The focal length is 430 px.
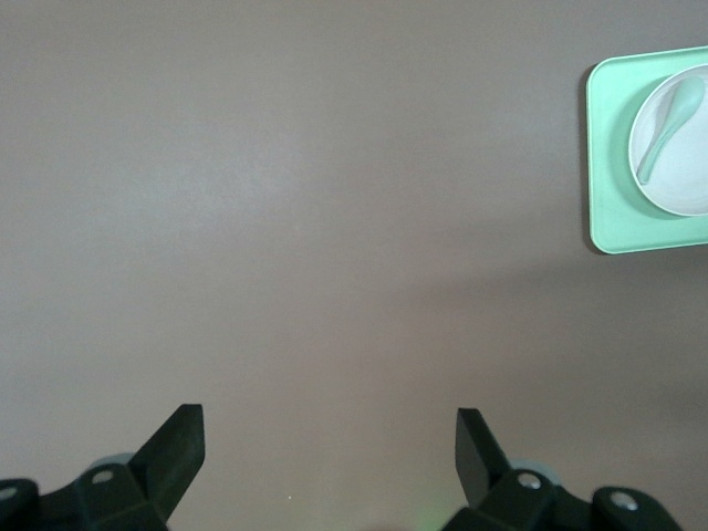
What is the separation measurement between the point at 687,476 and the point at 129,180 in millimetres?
965

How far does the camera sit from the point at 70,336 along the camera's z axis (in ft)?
2.12

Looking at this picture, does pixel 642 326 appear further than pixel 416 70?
Yes

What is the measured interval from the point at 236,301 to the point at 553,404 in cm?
50.9

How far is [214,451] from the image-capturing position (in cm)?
67.5

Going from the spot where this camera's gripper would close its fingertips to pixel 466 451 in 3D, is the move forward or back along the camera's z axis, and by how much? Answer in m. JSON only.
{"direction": "back", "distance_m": 0.029}

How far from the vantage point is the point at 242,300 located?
24.99 inches

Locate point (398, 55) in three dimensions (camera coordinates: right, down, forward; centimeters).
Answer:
(5.6, -29.1, 57.9)

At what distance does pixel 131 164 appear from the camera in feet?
1.98

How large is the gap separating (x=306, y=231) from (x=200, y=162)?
178mm

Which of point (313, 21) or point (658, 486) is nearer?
point (313, 21)

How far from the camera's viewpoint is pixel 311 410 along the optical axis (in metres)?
0.66

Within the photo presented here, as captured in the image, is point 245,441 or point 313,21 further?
point 245,441

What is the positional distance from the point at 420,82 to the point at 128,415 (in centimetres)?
66.3

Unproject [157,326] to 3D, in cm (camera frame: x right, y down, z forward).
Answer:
(-30.1, 8.5, 64.2)

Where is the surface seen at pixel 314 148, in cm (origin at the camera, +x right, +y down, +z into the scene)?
(-6.0, -17.0, 59.9)

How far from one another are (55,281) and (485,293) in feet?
2.09

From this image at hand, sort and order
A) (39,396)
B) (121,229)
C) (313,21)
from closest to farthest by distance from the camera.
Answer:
(313,21)
(121,229)
(39,396)

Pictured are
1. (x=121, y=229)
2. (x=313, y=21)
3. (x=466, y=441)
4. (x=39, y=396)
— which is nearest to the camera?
(x=466, y=441)

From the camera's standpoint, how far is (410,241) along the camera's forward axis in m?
0.62

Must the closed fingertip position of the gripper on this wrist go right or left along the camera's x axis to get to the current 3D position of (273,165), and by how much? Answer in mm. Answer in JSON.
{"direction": "left", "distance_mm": 107}

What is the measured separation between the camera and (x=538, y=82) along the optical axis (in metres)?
0.58

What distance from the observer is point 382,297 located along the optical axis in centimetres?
63.3

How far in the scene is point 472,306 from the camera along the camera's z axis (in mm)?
635

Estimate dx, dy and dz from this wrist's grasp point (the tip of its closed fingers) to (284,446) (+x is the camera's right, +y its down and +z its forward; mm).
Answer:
(-104, 215, 508)

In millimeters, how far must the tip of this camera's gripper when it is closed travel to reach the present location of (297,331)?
485

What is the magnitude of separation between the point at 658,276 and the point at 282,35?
636mm
